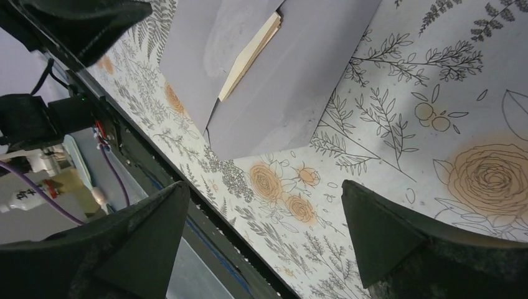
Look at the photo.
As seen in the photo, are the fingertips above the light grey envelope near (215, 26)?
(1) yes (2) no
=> (2)
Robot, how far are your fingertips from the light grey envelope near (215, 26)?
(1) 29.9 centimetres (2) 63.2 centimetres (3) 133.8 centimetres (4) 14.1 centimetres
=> (4)
